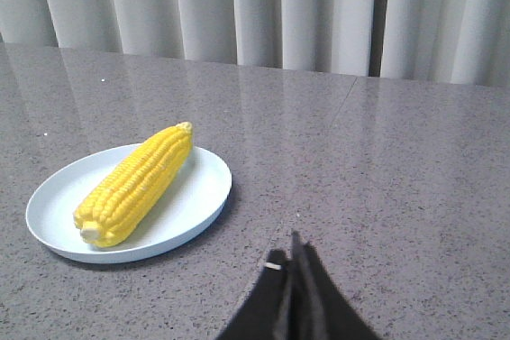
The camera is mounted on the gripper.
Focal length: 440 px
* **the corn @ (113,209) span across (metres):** 0.046
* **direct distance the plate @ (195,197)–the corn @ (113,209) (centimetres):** 9.5
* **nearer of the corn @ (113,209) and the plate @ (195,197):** corn
